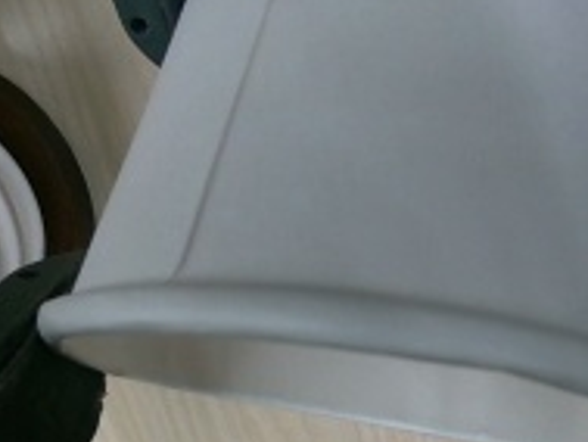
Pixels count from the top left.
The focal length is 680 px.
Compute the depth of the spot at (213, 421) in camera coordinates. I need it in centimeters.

The distance between the lens and the spot at (213, 421) is 25 cm.

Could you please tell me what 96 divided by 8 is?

It is 12.

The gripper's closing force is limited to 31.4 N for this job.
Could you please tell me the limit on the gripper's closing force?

The closing force is limited to 31.4 N.

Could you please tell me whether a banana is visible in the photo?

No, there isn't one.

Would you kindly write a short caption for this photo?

A close-up of a white cup with a rolled rim, beside dark gripper fingers above a pale wood-grain surface.

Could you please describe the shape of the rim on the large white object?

The rim is a rounded, rolled edge that follows a curve.

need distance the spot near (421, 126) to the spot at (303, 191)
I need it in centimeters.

The distance from the spot near (421, 126) to the spot at (303, 191) is 1 cm.

